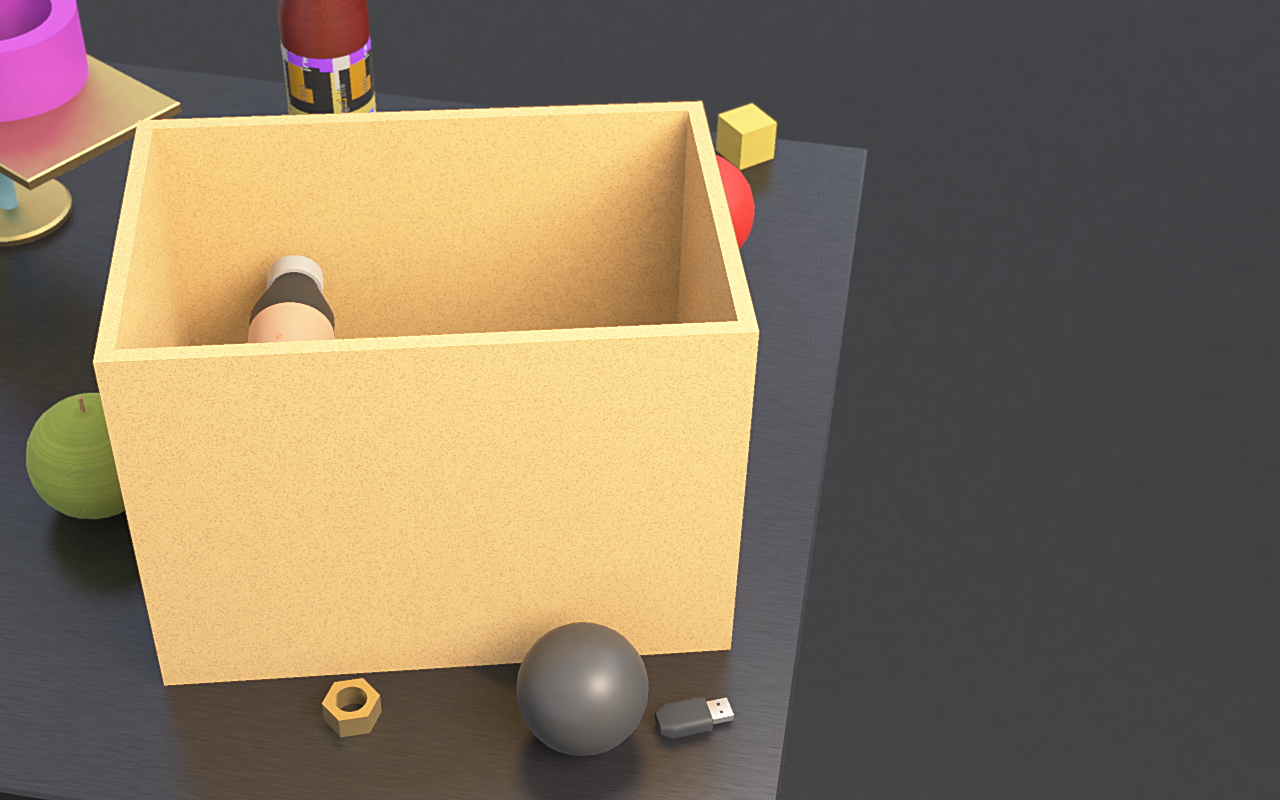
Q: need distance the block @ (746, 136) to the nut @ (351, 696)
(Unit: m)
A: 0.557 meters.
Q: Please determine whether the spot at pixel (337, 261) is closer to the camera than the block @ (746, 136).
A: Yes.
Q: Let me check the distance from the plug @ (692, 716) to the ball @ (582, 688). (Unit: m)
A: 0.078 meters.
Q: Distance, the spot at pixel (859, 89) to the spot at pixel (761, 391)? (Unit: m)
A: 1.926 meters.
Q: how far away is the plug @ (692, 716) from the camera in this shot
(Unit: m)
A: 0.936 meters.
